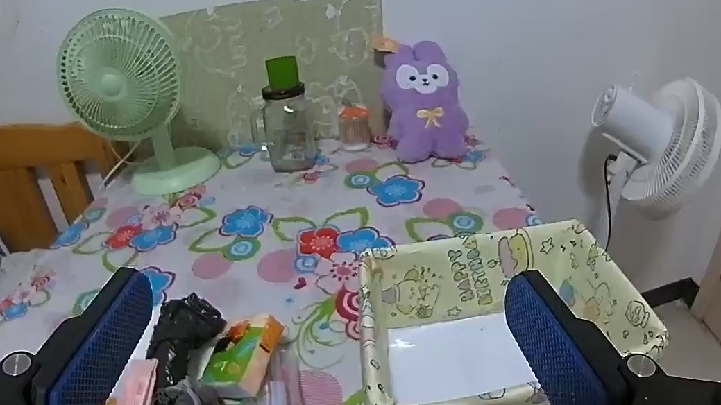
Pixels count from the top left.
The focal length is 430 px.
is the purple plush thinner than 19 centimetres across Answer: Yes
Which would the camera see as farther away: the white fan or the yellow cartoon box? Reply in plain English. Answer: The more distant is the white fan.
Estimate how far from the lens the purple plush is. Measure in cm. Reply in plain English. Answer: 68.2 centimetres, roughly.
